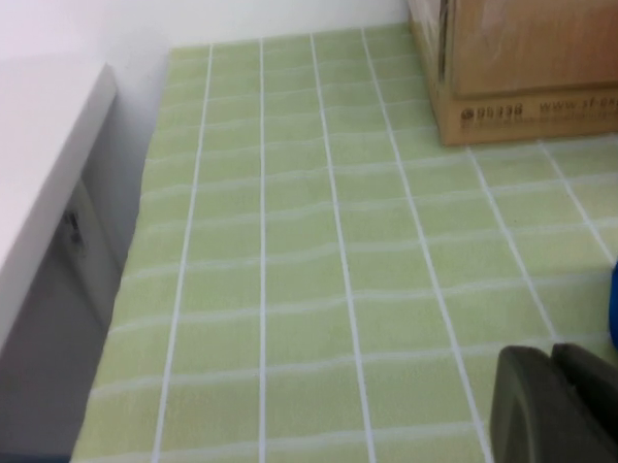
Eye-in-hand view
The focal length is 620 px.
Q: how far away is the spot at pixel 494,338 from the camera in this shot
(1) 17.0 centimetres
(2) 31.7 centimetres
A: 2
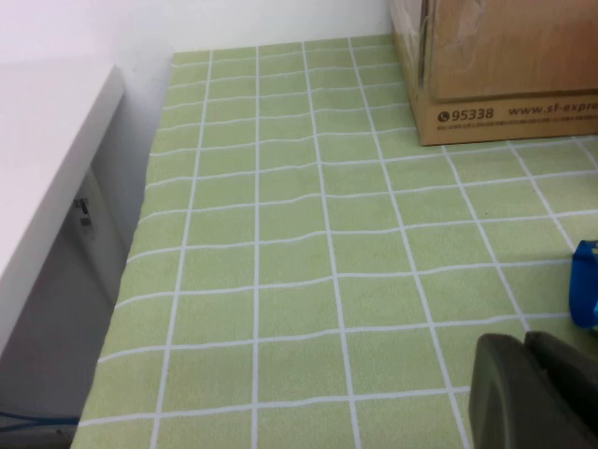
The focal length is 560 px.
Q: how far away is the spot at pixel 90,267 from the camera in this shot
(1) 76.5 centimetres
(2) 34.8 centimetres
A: 1
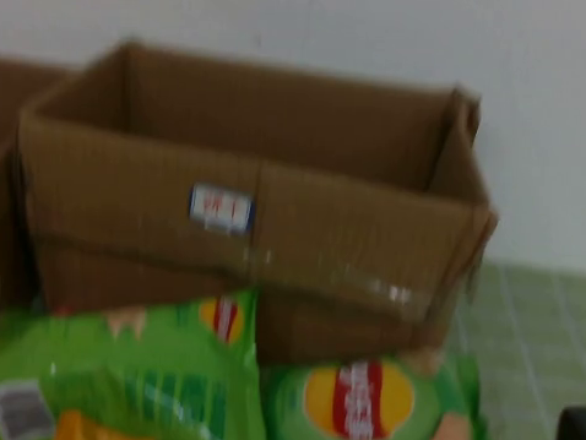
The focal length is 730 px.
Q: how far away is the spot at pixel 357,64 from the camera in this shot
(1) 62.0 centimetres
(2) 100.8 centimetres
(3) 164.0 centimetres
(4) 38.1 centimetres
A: 1
